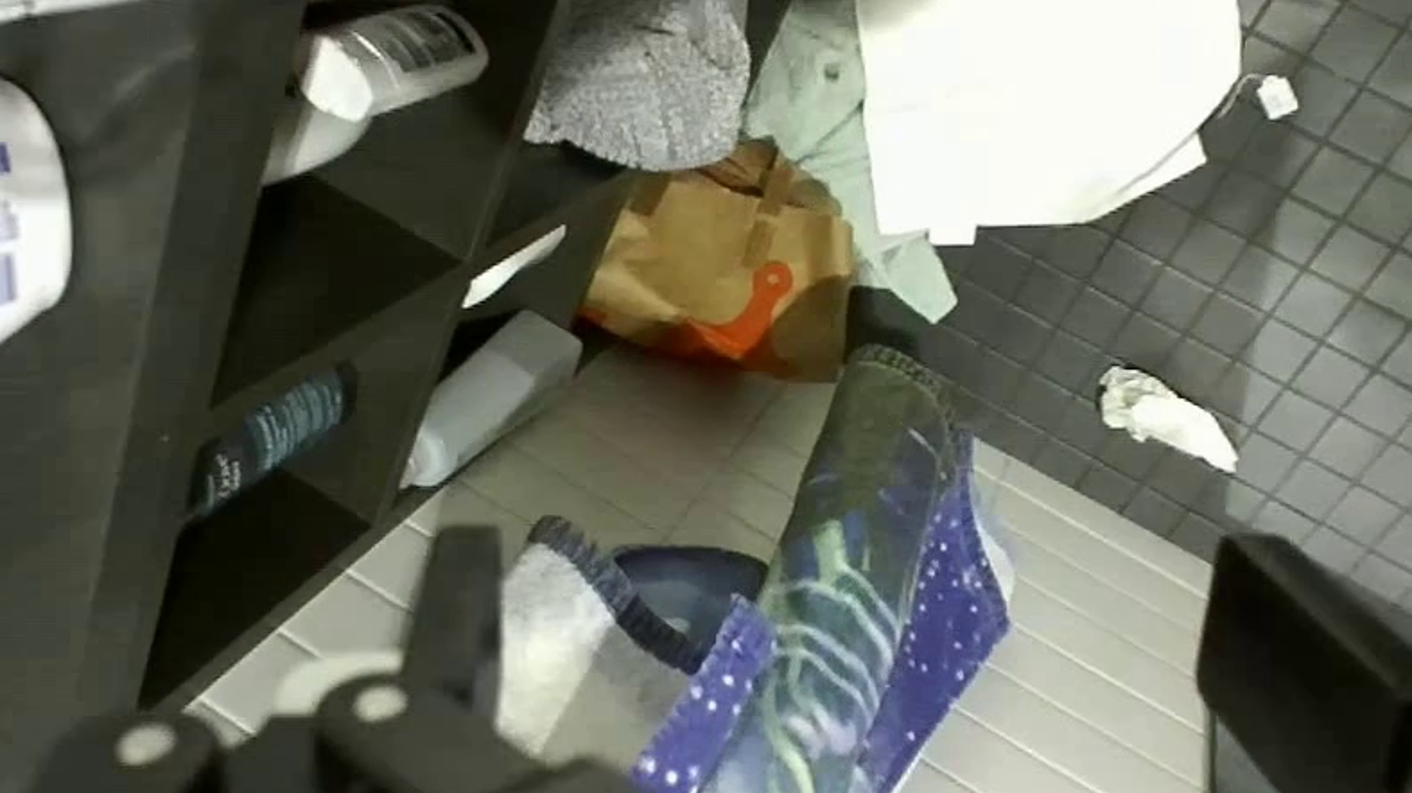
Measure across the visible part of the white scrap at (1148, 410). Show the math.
True size ≈ 14.7 cm
Opposite edges: (1101, 387), (1236, 454)
Apparent size = √((1236 - 1101)² + (454 - 387)²) = 151 px
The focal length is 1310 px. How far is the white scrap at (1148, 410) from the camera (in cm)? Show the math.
Depth = focal length × true size / apparent size = 1310 × 14.7 / 151 = 127.5 cm
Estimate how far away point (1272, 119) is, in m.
1.173
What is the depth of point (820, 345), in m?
1.106
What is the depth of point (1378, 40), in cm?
111.7
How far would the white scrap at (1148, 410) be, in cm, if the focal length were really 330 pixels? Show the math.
Depth = focal length × true size / apparent size = 330 × 14.7 / 151 = 32.1 cm
